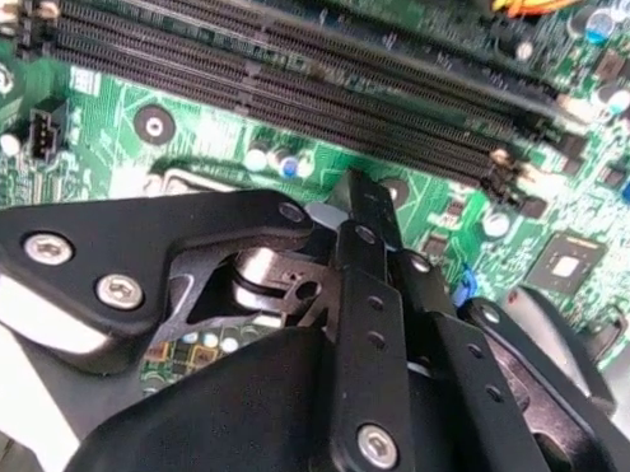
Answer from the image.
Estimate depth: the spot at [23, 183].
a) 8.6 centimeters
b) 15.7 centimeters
b) 15.7 centimeters

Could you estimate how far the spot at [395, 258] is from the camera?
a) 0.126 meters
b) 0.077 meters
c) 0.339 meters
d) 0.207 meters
a) 0.126 meters

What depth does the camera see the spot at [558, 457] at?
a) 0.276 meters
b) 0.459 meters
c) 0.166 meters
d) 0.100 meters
d) 0.100 meters

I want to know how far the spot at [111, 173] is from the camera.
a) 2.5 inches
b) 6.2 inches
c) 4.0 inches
b) 6.2 inches

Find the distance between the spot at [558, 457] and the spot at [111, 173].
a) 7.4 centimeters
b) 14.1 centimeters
b) 14.1 centimeters

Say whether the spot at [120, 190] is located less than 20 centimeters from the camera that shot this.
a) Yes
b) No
a) Yes

